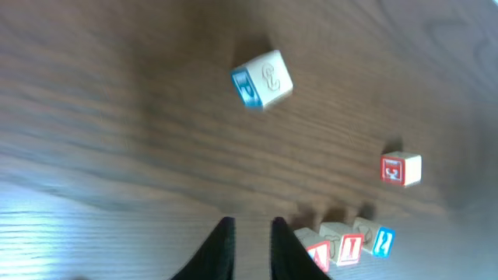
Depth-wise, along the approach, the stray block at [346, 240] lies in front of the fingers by 9.7cm.
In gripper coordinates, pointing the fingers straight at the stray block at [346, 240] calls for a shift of 8.9cm to the right and 11.3cm down.
